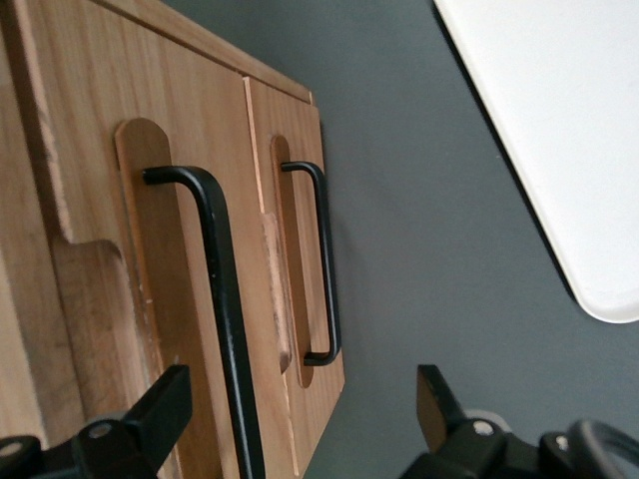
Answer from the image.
Query: For this photo, is the point at column 433, row 315 or the point at column 194, row 263 closer to the camera?
Result: The point at column 194, row 263.
Query: I'd like the distance from the camera to the point at column 26, row 68. Report lengths in inches. Roughly is fine.
Result: Approximately 5 in.
Query: how far the point at column 314, row 320 from the point at column 246, row 81
Report lengths in inches. Roughly is fine.
Result: Approximately 8 in.
Query: What is the depth value of the point at column 47, row 210, in inches? Roughly is fine.
Result: Approximately 5 in.
Query: So how far is the point at column 433, row 315 from the point at column 102, row 107, in inches? Roughly is fine.
Result: Approximately 14 in.
Query: At what distance from the camera does the point at column 314, row 320 appear, in inches? Roughly is fine.
Result: Approximately 13 in.
